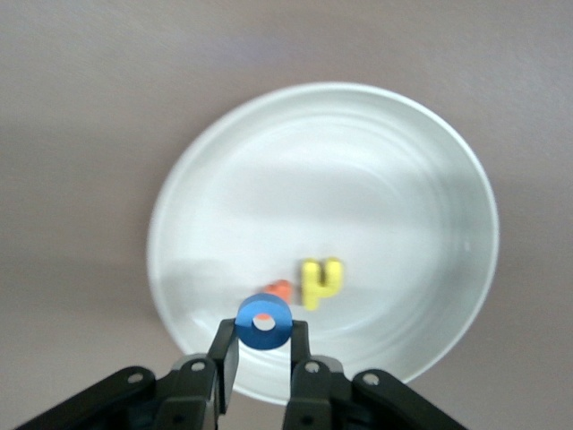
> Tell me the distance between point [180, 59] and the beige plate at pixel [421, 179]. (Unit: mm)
approximately 153 mm
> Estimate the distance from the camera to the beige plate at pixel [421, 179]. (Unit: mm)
approximately 207 mm
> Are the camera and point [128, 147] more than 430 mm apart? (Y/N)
N
